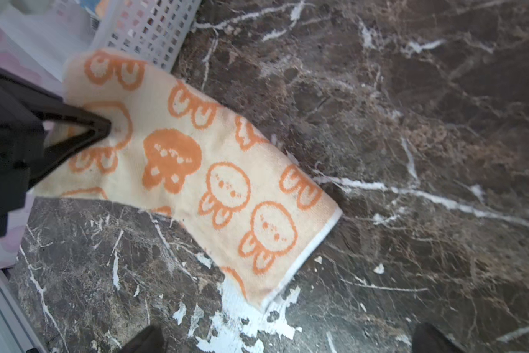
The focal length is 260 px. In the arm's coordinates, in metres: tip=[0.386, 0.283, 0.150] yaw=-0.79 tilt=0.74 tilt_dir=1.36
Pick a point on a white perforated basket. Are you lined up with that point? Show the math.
White perforated basket: at (156, 12)
Spot straight below the gripper: (357, 276)
Gap right in the picture ≈ -0.194 m
Gap up in the picture ≈ 0.255 m
Picture right, in the arm's axes = (cos(yaw), sin(yaw)) = (cos(-0.79), sin(-0.79)) = (0.704, -0.710)
Picture up, in the arm's axes = (-sin(yaw), cos(yaw)) = (0.710, 0.704)
Move = gap right * picture right + gap up * picture up = -0.194 * (0.704, -0.710) + 0.255 * (0.710, 0.704) = (0.044, 0.317) m
New position = tip + move = (0.386, 0.283) + (0.044, 0.317) = (0.430, 0.600) m
Distance to move = sqrt(0.044^2 + 0.317^2) = 0.320 m
Lined up (within 0.02 m)? 0.320 >= 0.02, so no
